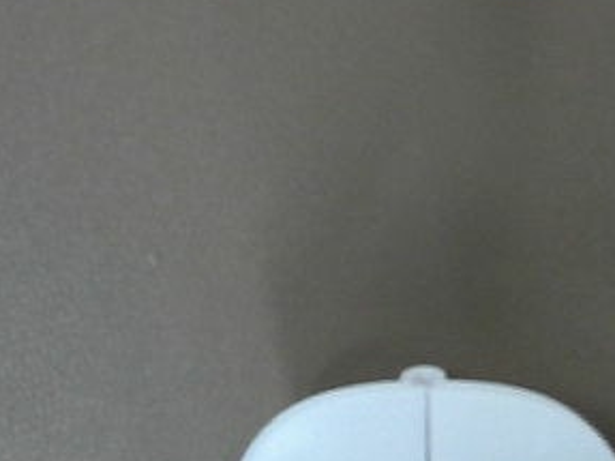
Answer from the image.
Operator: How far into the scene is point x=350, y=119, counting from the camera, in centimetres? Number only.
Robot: 13.4
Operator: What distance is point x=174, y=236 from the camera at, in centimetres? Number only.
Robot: 14.3
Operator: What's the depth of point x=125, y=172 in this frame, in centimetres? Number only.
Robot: 14.0
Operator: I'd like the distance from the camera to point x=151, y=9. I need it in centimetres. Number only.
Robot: 13.2
